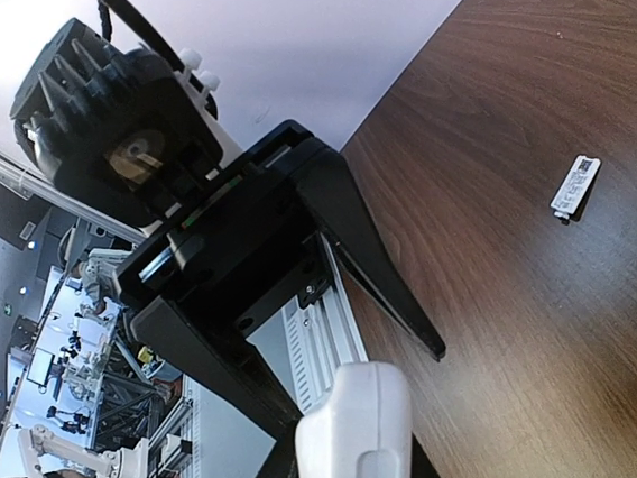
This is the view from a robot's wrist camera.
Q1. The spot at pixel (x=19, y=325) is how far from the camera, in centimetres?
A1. Around 307.5 cm.

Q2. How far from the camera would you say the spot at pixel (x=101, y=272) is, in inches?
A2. The depth is 50.6 in.

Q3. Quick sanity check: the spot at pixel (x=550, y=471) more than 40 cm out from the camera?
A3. nope

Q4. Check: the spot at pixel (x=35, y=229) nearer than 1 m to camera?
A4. yep

